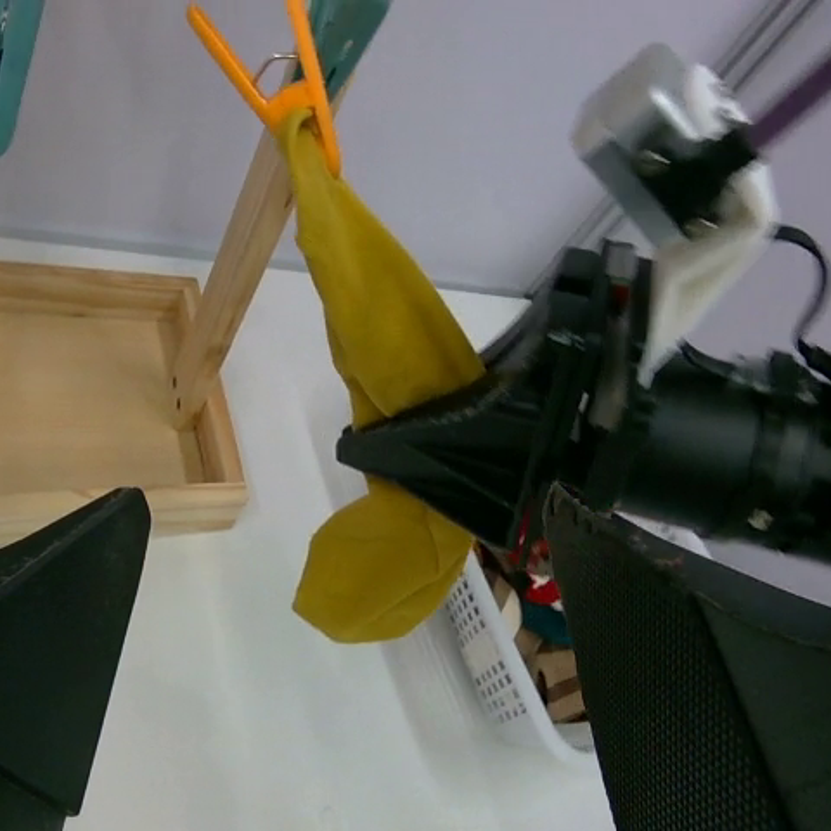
Input: Please report the distance between the fingertips and the mustard yellow sock @ 385,561. [cm] Just the number.
Output: 15.7
